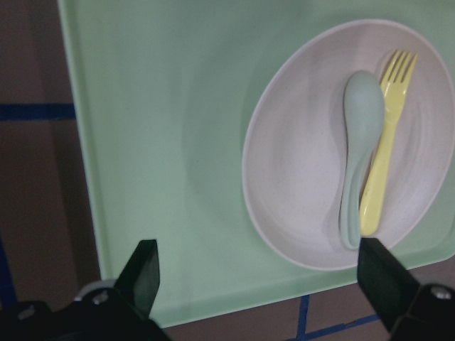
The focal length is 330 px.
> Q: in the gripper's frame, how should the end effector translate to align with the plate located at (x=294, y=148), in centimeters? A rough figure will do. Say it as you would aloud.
Right by four centimetres / up by three centimetres
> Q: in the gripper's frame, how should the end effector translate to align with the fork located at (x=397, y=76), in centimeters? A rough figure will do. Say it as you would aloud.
Right by twelve centimetres / up by nine centimetres
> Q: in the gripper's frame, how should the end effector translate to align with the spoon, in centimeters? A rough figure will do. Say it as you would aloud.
Right by nine centimetres / up by seven centimetres
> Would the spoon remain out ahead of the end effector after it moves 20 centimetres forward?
No
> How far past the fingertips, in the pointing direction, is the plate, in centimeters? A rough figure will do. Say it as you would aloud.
Twelve centimetres
